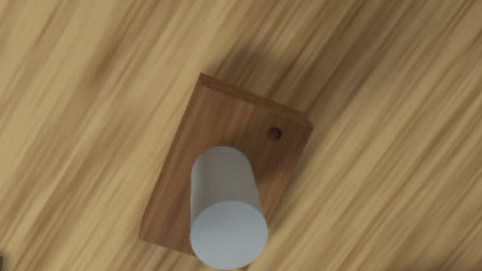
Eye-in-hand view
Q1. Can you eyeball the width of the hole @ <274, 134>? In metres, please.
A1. 0.006

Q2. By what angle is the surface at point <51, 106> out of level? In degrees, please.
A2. 0

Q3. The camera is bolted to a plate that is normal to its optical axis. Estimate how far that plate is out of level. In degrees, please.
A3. 20

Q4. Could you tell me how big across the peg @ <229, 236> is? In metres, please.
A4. 0.026

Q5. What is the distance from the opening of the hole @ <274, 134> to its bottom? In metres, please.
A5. 0.004

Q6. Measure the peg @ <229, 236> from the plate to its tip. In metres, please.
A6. 0.050

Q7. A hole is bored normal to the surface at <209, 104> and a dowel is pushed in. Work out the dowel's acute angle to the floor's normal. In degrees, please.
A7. 0

